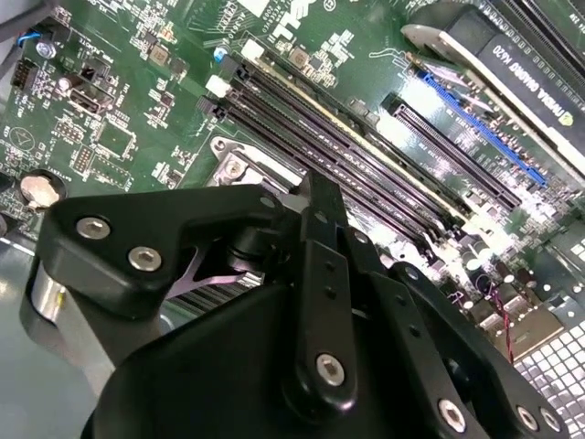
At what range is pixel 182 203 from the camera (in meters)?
0.096

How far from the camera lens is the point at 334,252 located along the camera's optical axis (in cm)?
10.2

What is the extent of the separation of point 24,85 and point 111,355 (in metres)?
0.166

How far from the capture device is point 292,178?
195mm

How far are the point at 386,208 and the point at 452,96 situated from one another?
69 millimetres

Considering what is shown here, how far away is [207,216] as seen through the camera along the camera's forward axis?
0.316 ft

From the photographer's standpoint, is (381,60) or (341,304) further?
(381,60)

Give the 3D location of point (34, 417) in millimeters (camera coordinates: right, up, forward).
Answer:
(-212, -166, 296)

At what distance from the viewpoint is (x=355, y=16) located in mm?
158

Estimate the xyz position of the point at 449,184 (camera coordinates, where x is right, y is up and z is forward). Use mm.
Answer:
(87, 18, 200)

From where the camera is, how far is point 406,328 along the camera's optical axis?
8.4cm

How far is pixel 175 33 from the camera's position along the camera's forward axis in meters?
0.162

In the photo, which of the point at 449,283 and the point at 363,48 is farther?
the point at 449,283

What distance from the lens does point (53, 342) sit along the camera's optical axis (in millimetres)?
82

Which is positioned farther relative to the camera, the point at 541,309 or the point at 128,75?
the point at 541,309

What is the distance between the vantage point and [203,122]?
7.18 inches

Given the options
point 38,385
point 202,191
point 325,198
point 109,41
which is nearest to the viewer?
point 202,191

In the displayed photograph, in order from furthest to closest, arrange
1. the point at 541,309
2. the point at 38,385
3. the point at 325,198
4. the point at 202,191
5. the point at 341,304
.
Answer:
the point at 38,385 → the point at 541,309 → the point at 325,198 → the point at 202,191 → the point at 341,304

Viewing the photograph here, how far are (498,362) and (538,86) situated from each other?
80mm

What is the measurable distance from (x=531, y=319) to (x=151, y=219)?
0.767 ft

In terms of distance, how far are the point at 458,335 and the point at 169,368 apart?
78 mm

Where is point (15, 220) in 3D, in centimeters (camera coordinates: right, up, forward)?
(-16.3, -0.3, 21.2)

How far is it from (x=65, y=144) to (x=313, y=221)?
151mm
